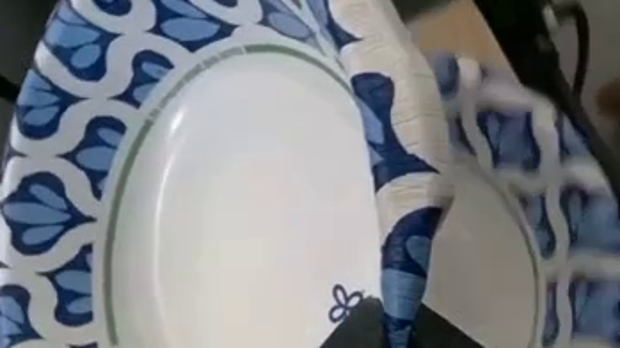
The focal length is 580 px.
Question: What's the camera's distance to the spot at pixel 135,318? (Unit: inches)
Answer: Its depth is about 6.9 in.

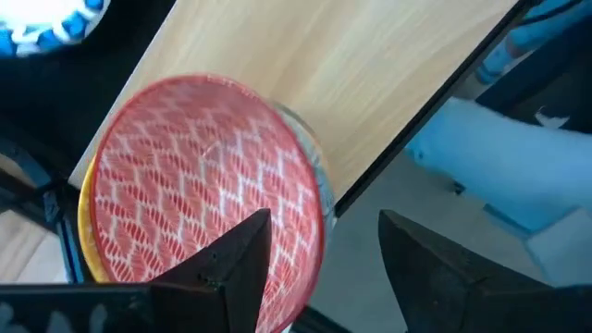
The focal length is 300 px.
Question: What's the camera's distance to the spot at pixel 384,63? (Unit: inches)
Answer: Its depth is about 8.9 in.

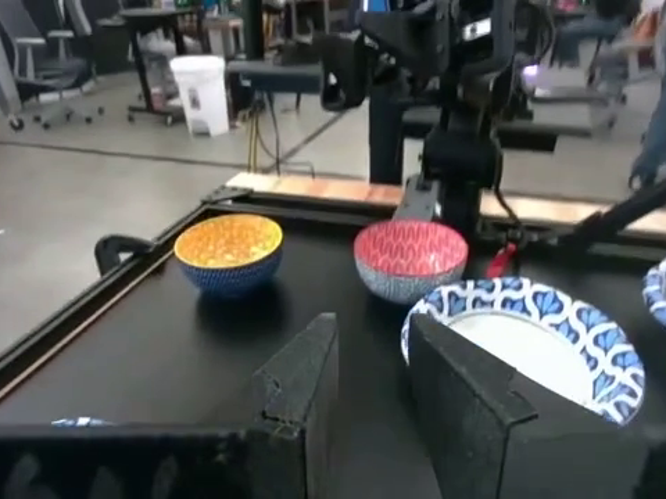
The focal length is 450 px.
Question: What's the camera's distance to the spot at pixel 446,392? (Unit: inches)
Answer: Its depth is about 3.2 in.

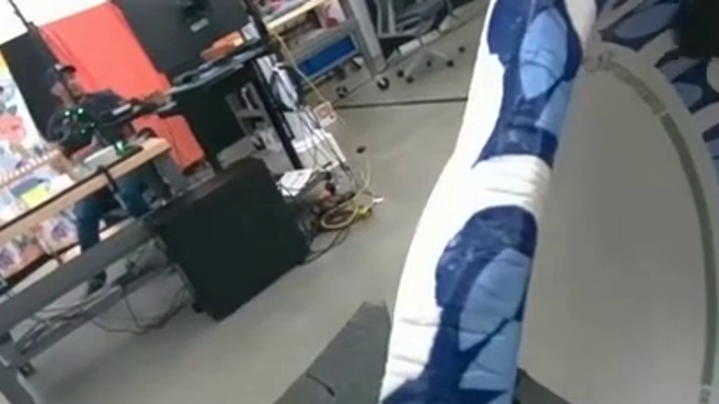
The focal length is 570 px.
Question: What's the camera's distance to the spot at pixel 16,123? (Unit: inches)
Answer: Its depth is about 132.2 in.

